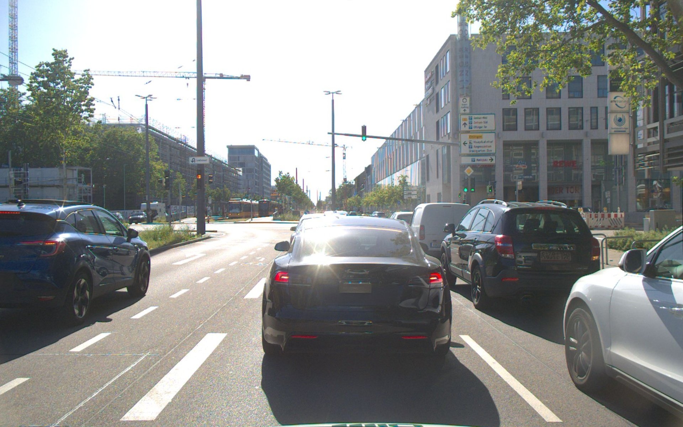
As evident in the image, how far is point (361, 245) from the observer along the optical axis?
824 centimetres

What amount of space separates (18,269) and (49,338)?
89cm

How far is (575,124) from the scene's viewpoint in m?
67.4

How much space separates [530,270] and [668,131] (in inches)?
884

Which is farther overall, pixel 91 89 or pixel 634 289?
pixel 91 89

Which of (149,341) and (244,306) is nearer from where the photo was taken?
(149,341)

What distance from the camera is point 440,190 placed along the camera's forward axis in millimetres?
74687

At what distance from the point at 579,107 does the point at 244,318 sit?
67075 mm

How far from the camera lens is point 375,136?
33157 mm

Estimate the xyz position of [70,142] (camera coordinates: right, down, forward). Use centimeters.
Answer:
(-827, -193, 1720)

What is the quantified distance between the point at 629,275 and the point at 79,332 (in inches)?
247

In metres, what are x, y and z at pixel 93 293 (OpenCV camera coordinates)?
(-3.52, 1.10, 7.97)

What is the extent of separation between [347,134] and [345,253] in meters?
25.4

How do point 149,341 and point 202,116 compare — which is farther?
point 202,116

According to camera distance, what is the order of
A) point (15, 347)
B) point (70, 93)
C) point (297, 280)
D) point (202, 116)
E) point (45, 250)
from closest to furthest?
point (297, 280)
point (15, 347)
point (45, 250)
point (70, 93)
point (202, 116)

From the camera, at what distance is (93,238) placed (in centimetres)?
843

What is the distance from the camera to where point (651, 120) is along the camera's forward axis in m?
31.3

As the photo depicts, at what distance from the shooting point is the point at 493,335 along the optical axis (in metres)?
7.24

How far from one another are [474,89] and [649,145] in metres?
40.8

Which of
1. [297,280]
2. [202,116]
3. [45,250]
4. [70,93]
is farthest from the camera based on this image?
[202,116]

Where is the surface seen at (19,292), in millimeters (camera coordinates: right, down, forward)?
(-3805, 914, 6659)

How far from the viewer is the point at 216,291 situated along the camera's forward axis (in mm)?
10861

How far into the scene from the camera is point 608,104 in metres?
29.5
